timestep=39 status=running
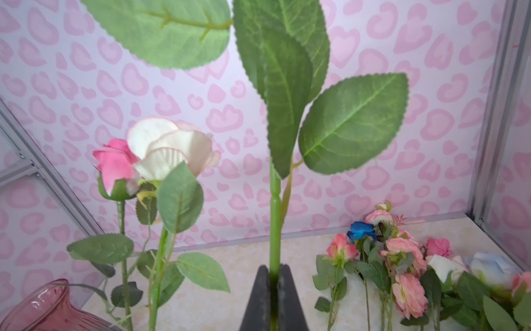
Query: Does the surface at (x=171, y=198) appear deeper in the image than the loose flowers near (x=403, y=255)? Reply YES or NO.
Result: NO
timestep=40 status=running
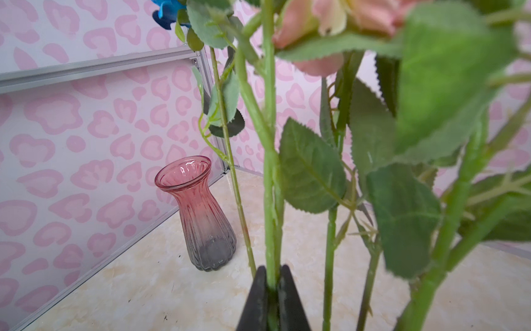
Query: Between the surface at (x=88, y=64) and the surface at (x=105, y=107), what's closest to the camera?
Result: surface at (x=88, y=64)
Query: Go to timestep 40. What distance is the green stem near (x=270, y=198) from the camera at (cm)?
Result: 8.1
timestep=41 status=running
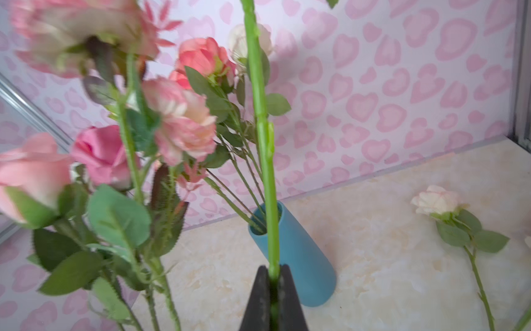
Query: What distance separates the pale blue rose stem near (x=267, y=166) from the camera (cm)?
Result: 7.8
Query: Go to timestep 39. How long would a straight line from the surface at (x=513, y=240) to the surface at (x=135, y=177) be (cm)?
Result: 77.0
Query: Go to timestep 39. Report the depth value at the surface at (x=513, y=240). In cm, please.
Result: 47.0
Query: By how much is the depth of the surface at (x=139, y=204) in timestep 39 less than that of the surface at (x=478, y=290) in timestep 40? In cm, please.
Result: 12.7
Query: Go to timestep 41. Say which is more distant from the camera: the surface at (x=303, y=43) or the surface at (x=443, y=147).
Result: surface at (x=443, y=147)
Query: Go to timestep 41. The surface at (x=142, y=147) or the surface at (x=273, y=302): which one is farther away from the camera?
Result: surface at (x=142, y=147)
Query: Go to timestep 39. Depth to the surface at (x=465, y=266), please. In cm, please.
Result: 39.0
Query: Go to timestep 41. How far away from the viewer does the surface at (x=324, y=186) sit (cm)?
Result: 65.6
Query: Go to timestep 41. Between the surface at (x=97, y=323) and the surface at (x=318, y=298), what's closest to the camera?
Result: surface at (x=318, y=298)
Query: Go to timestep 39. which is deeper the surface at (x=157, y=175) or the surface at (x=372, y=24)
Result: surface at (x=372, y=24)
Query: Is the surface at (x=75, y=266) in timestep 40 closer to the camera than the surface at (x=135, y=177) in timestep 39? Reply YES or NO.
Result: NO
